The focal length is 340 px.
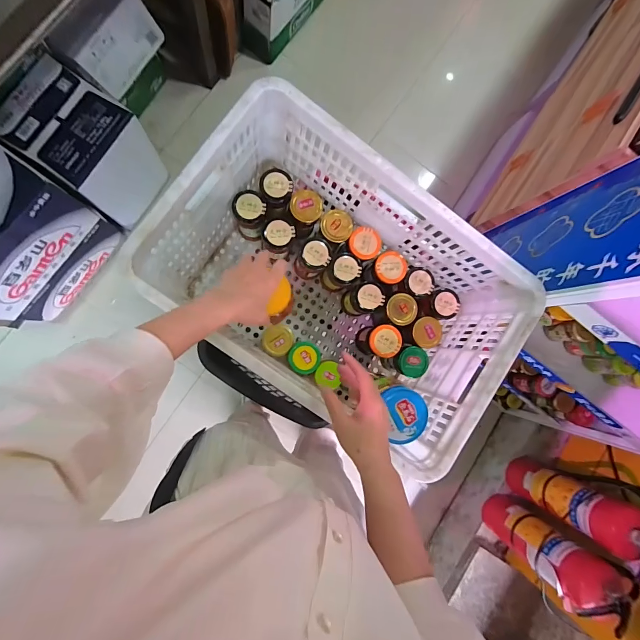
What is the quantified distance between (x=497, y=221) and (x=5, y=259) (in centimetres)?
122.9

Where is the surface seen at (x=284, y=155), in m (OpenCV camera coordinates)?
(-0.070, -0.320, 0.669)

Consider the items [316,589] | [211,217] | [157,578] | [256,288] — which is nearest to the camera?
[157,578]

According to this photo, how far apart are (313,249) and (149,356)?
0.41m

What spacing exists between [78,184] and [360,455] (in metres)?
0.94

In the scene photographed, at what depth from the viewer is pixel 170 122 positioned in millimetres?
1297

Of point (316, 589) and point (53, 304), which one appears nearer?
point (316, 589)

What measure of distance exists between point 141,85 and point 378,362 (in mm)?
1204

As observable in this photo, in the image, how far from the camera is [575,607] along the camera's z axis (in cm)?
80.4

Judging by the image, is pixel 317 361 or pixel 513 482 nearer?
pixel 317 361

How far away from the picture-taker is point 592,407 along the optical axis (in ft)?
2.67

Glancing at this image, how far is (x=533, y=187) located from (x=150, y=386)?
3.105 feet

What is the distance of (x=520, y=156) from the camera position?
104.6 centimetres

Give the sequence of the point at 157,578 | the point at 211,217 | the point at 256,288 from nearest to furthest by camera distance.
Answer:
the point at 157,578 < the point at 256,288 < the point at 211,217

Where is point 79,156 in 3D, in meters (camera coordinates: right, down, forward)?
(-0.606, -0.413, 0.865)

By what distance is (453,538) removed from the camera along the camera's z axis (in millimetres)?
1224

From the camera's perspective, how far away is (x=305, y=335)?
0.80m

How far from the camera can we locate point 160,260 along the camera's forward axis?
0.55 meters

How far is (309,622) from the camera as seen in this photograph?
0.21 m

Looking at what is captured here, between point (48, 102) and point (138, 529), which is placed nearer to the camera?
point (138, 529)

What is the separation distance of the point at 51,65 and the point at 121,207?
14.51 inches

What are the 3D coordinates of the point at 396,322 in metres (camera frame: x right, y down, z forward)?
(0.153, 0.006, 0.684)

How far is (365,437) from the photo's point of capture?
0.41 metres
